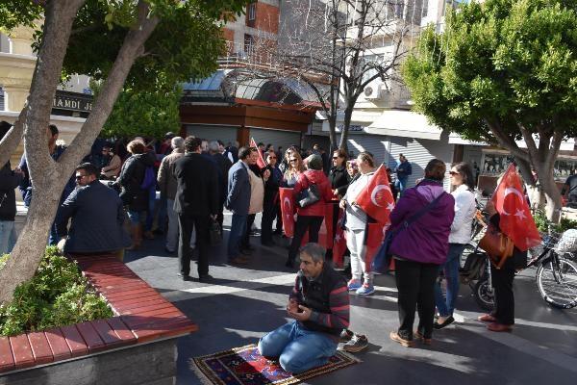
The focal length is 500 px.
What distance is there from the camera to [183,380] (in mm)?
3811

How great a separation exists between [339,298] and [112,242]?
2268 mm

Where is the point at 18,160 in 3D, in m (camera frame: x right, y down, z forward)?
(-4.63, -0.55, 8.52)

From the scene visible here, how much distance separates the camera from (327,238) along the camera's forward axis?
7.63 meters

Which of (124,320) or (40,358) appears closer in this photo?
(40,358)

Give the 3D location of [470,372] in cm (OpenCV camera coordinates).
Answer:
(158, 156, 430)

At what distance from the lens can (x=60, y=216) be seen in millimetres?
4586

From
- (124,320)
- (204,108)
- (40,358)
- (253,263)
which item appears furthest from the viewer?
(204,108)

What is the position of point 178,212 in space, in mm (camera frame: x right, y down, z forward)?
(-1340, 240, 6043)

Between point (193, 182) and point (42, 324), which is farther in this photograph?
point (193, 182)

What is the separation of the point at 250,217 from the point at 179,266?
2.15 metres

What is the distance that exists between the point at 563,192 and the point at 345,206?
887 centimetres

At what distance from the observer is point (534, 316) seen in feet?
19.4

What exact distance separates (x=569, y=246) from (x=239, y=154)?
4.53 m

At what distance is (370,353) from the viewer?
4520 millimetres

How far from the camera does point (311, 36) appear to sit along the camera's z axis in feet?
54.7

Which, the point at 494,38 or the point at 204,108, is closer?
the point at 494,38

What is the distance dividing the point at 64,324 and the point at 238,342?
1.63 meters

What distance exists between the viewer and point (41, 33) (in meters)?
4.34

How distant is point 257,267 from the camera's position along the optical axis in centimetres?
711

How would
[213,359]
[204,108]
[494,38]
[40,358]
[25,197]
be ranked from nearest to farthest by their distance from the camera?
[40,358] → [213,359] → [25,197] → [494,38] → [204,108]

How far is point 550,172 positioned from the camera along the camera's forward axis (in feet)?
31.6

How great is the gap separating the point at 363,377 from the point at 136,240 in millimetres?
4703
